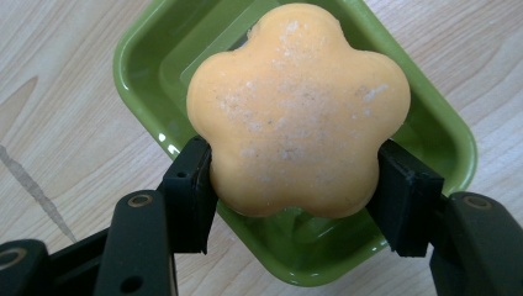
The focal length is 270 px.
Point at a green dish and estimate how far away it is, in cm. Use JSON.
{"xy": [307, 248], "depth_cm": 12.3}
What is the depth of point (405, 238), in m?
0.072
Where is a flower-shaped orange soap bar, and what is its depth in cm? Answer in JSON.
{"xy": [299, 100], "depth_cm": 6.8}
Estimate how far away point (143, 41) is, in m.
0.099
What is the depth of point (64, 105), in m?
0.153
